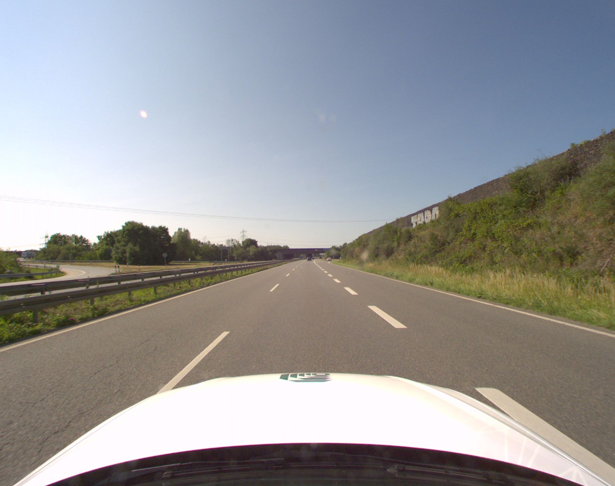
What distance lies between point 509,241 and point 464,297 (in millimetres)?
7840

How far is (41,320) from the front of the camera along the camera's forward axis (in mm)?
7420

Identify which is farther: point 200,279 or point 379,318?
point 200,279

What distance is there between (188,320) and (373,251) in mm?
40417

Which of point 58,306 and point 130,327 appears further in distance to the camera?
point 58,306

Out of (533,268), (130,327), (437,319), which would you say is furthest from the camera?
(533,268)

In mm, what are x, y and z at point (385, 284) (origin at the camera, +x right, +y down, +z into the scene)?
(4263, 2283, 17045)

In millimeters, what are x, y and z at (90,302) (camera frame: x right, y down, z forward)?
(-6813, 1856, 9352)

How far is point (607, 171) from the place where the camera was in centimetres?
1234

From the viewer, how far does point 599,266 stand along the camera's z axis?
36.6ft

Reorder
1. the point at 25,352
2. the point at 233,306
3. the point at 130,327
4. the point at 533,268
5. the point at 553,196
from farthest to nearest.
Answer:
1. the point at 553,196
2. the point at 533,268
3. the point at 233,306
4. the point at 130,327
5. the point at 25,352

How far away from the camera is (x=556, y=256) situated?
13325 mm

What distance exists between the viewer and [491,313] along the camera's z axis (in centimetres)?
801

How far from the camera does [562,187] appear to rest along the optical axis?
56.1ft

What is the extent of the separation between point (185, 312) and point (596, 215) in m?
16.7

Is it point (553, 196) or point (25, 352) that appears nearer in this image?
point (25, 352)

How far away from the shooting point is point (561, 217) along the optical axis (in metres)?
14.8

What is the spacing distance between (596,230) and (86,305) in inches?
737

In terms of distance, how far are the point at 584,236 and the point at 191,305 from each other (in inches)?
612

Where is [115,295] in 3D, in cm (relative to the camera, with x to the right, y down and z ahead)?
(-762, 205, 1188)

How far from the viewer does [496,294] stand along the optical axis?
10374 millimetres

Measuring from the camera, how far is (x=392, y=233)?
41997mm

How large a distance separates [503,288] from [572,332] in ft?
16.3
